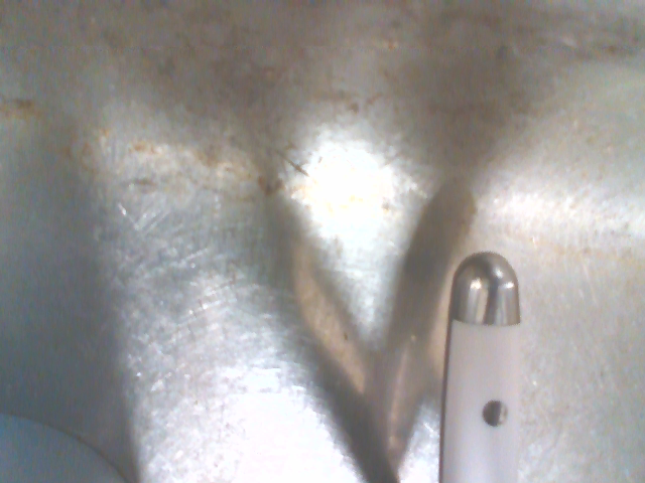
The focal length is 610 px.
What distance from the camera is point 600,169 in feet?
0.413

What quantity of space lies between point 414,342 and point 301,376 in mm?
25

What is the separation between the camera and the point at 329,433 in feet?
0.425

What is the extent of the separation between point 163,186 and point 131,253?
0.045ft

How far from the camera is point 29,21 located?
10.4 cm

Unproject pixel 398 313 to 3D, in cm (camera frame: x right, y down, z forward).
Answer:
(1.5, 1.6, 12.7)

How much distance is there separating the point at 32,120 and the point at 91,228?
0.021 meters

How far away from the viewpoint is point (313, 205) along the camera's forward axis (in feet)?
0.389

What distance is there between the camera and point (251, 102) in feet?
0.372

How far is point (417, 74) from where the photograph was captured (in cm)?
11.7

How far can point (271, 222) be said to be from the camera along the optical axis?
0.118 meters

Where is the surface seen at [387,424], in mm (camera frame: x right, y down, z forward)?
(14, 41, 132)

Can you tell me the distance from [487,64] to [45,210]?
0.086 meters

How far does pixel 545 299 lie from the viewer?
12.9 centimetres

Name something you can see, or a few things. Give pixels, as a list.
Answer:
- spoon [482,387]
